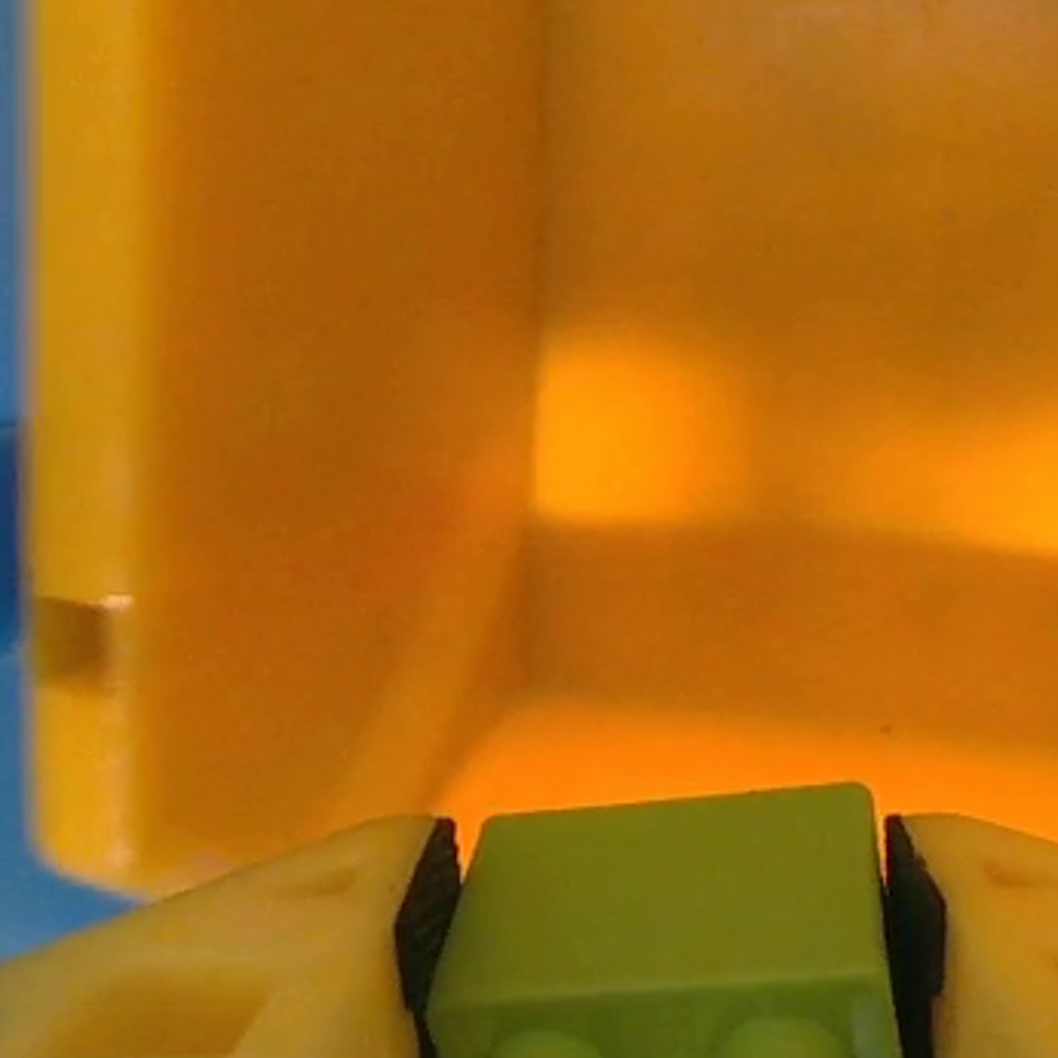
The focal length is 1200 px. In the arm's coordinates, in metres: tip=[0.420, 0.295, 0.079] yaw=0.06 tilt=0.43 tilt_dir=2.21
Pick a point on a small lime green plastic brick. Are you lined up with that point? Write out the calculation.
Small lime green plastic brick: at (663, 924)
Spot straight below the gripper: (671, 872)
Error right in the image ~ 0.002 m
Error up in the image ~ 0.002 m
Image right, in the arm's axes = (cos(yaw), sin(yaw)) = (cos(0.06), sin(0.06)) = (0.998, 0.060)
Image up, in the arm's axes = (-sin(yaw), cos(yaw)) = (-0.060, 0.998)
Move = error right * image right + error up * image up = 0.002 * (0.998, 0.060) + 0.002 * (-0.060, 0.998) = (0.002, 0.002) m
Target = tip + move = (0.420, 0.295) + (0.002, 0.002) = (0.422, 0.297) m
Distance to move = sqrt(0.002**2 + 0.002**2) = 0.003 m
Lined up (within 0.02 m)? 0.003 < 0.02, so yes
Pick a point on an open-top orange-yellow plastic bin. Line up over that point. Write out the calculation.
Open-top orange-yellow plastic bin: at (958, 292)
Spot straight below the gripper: (671, 872)
Error right in the image ~ 0.022 m
Error up in the image ~ 0.046 m
Image right, in the arm's axes = (cos(yaw), sin(yaw)) = (cos(0.06), sin(0.06)) = (0.998, 0.060)
Image up, in the arm's axes = (-sin(yaw), cos(yaw)) = (-0.060, 0.998)
Move = error right * image right + error up * image up = 0.022 * (0.998, 0.060) + 0.046 * (-0.060, 0.998) = (0.019, 0.047) m
Target = tip + move = (0.420, 0.295) + (0.019, 0.047) = (0.439, 0.342) m
Distance to move = sqrt(0.019**2 + 0.047**2) = 0.051 m
Lined up before the move (within 0.02 m)? 0.051 >= 0.02, so no
